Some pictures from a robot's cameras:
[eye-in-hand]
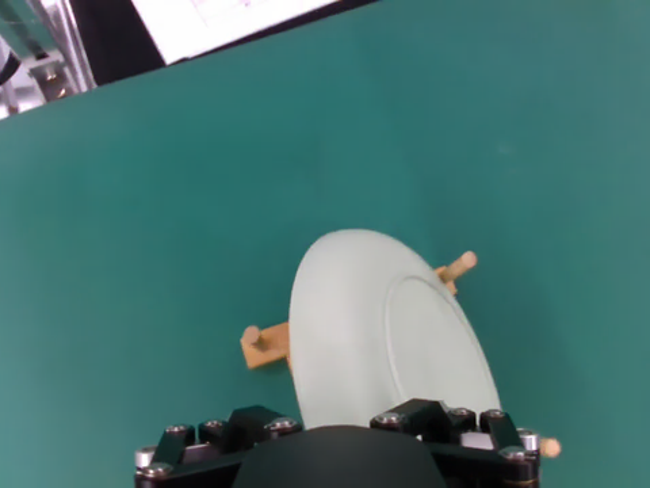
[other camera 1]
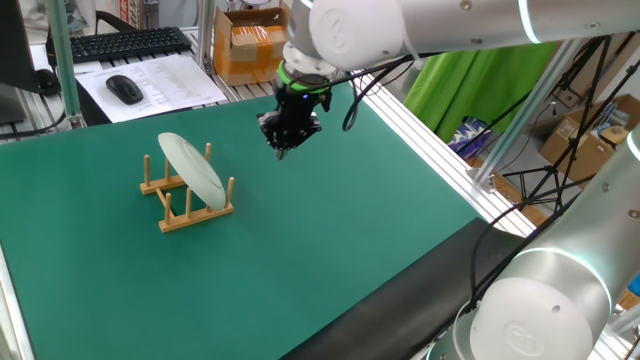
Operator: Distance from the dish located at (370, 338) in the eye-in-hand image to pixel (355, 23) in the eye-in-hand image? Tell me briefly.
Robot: It's about 30.1 centimeters.
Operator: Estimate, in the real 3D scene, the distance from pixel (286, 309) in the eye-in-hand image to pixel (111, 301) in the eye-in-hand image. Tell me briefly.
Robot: The distance is about 12.4 centimeters.
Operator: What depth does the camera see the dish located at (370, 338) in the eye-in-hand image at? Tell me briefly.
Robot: I'd estimate 29.2 centimeters.
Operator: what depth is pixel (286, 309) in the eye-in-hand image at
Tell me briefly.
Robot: I'd say 44.3 centimeters.
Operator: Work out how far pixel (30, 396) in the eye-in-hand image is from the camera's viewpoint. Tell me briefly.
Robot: Around 42.6 centimeters.
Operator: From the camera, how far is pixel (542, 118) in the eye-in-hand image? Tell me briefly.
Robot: Around 48.2 centimeters.
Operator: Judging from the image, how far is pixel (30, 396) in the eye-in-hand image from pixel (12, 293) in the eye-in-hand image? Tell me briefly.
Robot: Looks like 7.4 centimeters.
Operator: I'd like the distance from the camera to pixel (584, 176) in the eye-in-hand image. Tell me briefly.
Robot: I'd say 47.2 centimeters.
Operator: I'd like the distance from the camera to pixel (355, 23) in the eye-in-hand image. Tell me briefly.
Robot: I'd say 49.5 centimeters.
